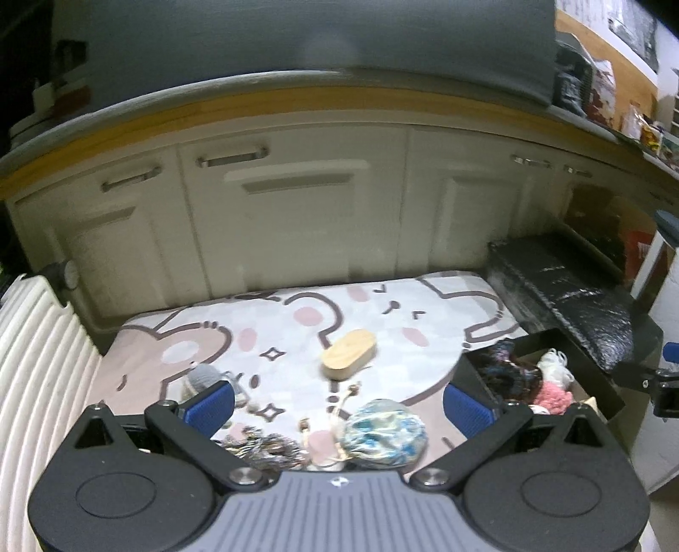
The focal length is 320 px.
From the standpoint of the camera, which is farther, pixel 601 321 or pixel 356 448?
pixel 601 321

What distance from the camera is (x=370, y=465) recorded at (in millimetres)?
301

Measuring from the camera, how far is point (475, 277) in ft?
1.976

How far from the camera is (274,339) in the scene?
0.469m

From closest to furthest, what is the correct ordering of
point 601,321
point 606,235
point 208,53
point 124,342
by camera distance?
point 208,53
point 601,321
point 124,342
point 606,235

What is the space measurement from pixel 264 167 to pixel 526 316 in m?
0.490

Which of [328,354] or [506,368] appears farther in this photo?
[328,354]

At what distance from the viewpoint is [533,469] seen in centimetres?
5.5

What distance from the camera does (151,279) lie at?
1.596 ft

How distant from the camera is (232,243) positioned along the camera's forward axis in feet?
1.596

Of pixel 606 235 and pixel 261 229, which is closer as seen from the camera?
pixel 261 229

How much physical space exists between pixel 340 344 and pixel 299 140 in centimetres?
29.4

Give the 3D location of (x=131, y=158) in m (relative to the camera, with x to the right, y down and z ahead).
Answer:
(-0.300, -0.220, 0.347)

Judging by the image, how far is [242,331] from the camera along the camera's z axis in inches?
18.90

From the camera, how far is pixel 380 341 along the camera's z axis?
467mm

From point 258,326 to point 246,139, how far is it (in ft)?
0.929

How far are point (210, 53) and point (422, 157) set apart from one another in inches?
13.85

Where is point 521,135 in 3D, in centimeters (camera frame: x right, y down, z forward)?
(32.6, -31.1, 43.2)

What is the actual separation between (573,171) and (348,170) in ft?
1.633

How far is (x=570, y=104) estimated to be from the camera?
1.485ft

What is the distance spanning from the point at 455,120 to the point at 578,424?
1.567 feet

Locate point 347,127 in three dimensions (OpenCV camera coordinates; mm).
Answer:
(12, -262, 400)

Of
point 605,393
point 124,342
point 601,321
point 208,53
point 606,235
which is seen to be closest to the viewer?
point 208,53
